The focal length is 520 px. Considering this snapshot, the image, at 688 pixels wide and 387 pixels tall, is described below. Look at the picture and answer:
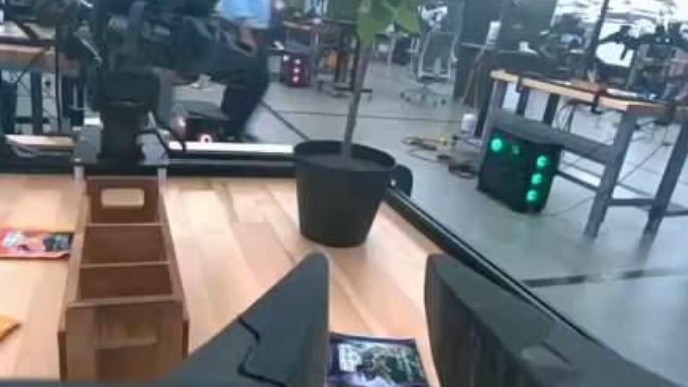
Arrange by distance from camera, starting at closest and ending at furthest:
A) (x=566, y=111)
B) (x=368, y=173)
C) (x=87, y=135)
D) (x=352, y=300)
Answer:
(x=352, y=300) < (x=368, y=173) < (x=87, y=135) < (x=566, y=111)

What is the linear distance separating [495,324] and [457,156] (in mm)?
3638

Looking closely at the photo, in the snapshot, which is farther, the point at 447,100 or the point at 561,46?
the point at 447,100

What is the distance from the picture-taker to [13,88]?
162.2cm

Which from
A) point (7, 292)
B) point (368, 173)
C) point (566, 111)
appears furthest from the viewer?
point (566, 111)

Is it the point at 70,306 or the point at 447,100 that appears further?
the point at 447,100

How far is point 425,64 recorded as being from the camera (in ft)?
15.271

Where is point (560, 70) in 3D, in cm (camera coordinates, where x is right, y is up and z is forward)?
(134.2, 76.3, 324.6)

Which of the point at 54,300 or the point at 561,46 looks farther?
the point at 561,46

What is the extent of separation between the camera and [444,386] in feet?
0.306

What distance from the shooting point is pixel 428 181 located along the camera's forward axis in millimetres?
3279

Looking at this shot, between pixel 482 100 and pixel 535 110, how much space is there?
0.367 metres

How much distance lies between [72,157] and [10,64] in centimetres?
114.9

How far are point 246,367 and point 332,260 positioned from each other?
19.50 inches

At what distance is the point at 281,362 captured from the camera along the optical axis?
2.54 inches

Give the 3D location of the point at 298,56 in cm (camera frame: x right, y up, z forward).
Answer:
(-41.4, 124.2, 465.5)

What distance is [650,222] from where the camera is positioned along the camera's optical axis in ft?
9.403

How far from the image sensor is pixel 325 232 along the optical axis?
1.908 feet

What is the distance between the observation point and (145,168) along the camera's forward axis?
0.690 m

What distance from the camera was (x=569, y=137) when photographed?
280.2 cm

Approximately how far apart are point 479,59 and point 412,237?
3247 millimetres

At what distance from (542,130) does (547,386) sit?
10.178 feet

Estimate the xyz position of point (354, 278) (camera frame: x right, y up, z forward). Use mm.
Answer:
(10, -87, 527)
